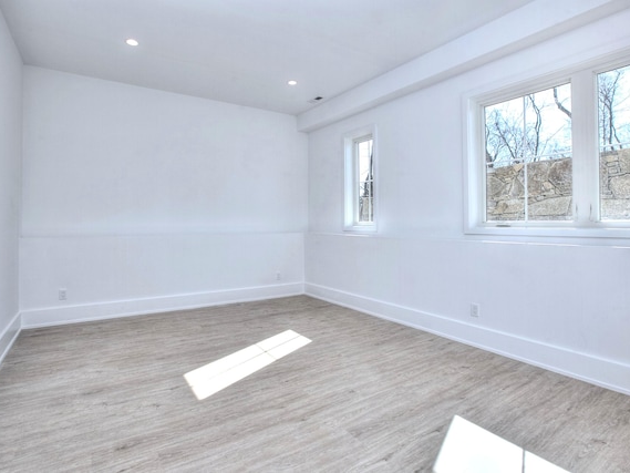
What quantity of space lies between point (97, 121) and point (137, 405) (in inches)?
136

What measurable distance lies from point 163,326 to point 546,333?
11.7 ft

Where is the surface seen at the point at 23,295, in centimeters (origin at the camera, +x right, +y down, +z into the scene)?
(-306, 62, 362)

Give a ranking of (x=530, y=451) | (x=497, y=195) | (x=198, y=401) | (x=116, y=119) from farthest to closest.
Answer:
1. (x=116, y=119)
2. (x=497, y=195)
3. (x=198, y=401)
4. (x=530, y=451)

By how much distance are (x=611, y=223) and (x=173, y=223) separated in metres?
4.46

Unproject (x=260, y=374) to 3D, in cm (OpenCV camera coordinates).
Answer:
(-40, 101, 256)

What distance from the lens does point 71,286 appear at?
3851 millimetres

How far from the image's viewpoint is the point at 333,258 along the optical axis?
493 centimetres

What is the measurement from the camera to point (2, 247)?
287cm

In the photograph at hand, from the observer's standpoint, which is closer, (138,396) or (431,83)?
(138,396)

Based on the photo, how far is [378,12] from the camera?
286cm

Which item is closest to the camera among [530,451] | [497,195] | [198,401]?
[530,451]

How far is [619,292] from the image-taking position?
237 centimetres

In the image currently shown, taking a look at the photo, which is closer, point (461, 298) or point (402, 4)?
point (402, 4)

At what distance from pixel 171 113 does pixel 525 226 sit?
4.24m

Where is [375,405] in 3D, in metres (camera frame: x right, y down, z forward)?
(0.36, 1.01, 2.12)

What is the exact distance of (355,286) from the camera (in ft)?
14.9

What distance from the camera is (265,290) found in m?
5.16

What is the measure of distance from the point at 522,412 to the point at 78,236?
443 cm

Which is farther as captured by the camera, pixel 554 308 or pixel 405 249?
pixel 405 249

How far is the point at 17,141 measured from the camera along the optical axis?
136 inches

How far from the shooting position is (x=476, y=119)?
3.40 metres

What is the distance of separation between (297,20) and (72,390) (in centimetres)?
324
